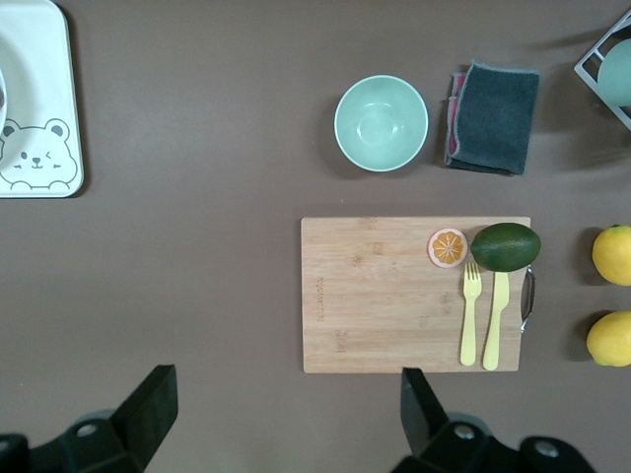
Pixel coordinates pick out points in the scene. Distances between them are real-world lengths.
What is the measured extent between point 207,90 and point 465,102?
0.359m

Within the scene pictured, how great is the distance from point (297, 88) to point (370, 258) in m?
0.264

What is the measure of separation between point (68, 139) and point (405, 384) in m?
0.598

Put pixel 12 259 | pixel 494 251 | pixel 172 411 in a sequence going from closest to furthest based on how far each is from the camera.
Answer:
pixel 172 411 < pixel 494 251 < pixel 12 259

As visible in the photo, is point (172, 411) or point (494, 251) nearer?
point (172, 411)

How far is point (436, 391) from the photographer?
598 mm

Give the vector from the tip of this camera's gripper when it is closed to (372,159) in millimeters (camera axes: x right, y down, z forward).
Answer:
(85, -168, 360)

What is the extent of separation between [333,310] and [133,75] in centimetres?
44.4

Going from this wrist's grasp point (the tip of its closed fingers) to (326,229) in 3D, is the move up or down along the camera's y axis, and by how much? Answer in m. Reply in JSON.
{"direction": "up", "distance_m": 0.073}

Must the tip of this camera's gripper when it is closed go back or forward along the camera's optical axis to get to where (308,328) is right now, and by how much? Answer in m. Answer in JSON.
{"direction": "forward", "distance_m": 0.411}

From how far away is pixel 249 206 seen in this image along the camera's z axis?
0.561 m

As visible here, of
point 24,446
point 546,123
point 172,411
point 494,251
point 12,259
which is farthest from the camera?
point 12,259

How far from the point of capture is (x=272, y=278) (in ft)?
1.890

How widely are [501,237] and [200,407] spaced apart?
51.9cm

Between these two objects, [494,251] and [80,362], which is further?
[80,362]

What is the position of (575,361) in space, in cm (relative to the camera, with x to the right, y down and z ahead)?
(40.1, 19.2, 58.9)

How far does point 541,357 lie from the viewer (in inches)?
23.17

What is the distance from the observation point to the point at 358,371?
1.916 feet

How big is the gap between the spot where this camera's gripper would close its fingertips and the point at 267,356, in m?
0.453

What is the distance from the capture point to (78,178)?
55.3 cm

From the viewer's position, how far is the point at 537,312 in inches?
22.76

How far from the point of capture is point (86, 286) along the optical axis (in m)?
0.582

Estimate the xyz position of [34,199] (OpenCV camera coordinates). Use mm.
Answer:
(-424, -58, 564)

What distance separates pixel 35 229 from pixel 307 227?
1.351 feet

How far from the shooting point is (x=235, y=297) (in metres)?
0.581

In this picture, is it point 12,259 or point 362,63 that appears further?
point 12,259

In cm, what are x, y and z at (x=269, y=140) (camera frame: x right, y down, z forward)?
(-6.9, -14.0, 54.6)
